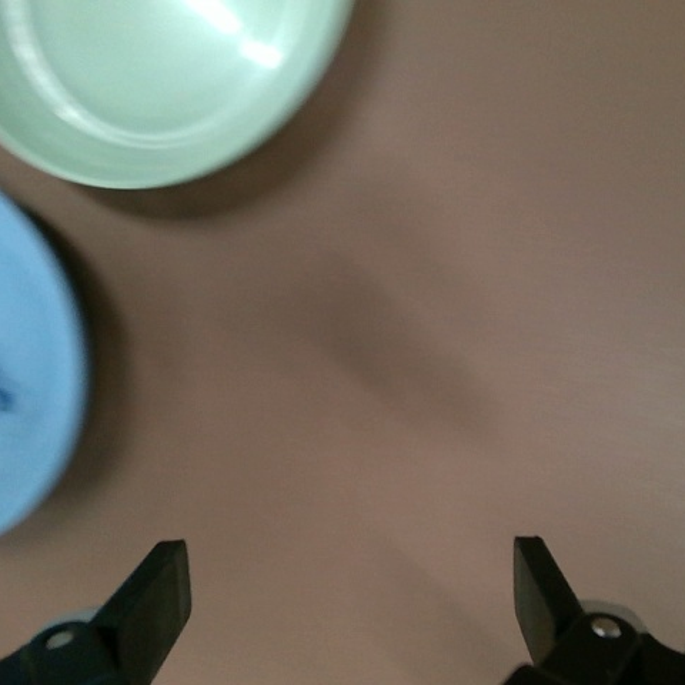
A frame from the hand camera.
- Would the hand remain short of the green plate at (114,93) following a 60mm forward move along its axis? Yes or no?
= Yes
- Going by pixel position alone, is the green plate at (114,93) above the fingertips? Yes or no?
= Yes
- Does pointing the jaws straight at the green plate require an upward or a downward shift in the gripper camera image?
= up
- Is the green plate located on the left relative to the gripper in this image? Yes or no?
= Yes
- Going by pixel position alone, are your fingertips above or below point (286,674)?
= Above
